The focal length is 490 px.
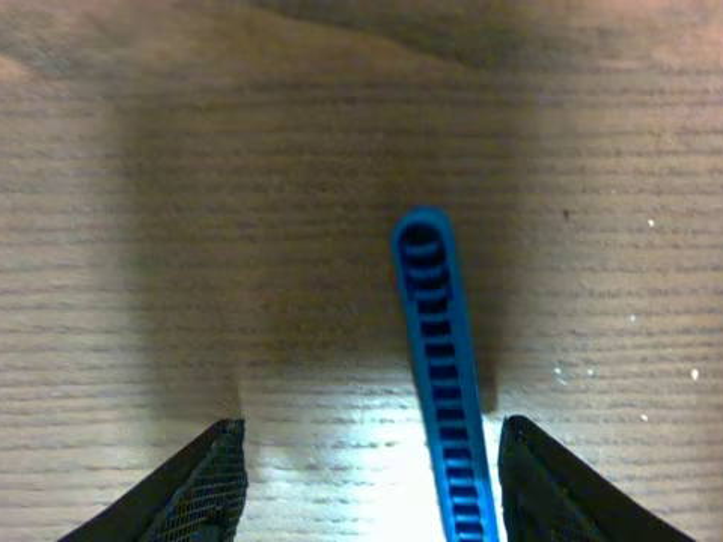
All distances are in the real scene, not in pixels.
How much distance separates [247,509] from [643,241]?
0.10m

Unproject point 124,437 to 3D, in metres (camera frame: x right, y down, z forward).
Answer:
(-0.050, 0.035, 0.103)

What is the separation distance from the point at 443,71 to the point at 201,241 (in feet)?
0.18

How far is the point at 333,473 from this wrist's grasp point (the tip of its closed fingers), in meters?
0.02

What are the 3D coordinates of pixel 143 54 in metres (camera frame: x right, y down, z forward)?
(-0.039, -0.039, 0.087)

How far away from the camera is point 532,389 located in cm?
10.4

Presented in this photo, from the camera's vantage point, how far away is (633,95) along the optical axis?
9.2 centimetres

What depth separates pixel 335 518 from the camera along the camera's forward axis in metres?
0.11

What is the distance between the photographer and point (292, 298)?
0.321 feet

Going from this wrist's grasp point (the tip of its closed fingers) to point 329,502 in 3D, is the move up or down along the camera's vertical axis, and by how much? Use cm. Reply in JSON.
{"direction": "down", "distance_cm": 1.7}

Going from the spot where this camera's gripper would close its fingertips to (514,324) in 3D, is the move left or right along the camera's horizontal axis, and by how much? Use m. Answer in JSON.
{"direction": "right", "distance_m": 0.032}

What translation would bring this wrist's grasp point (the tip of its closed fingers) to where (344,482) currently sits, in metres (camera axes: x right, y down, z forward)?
(-0.003, 0.013, 0.012)

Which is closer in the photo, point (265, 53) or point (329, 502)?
point (265, 53)

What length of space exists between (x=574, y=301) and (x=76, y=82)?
10.4 cm

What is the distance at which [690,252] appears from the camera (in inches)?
3.90

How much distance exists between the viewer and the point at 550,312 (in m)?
0.10

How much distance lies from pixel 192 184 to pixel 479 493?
0.286 feet

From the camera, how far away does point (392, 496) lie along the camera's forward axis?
10.9 cm

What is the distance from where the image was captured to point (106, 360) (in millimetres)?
99

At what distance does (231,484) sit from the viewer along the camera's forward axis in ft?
0.29

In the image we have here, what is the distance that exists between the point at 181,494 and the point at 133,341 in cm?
4.2

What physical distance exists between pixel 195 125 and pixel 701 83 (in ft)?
0.31

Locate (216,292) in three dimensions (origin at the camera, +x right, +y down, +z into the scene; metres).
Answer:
(-0.029, 0.004, 0.097)
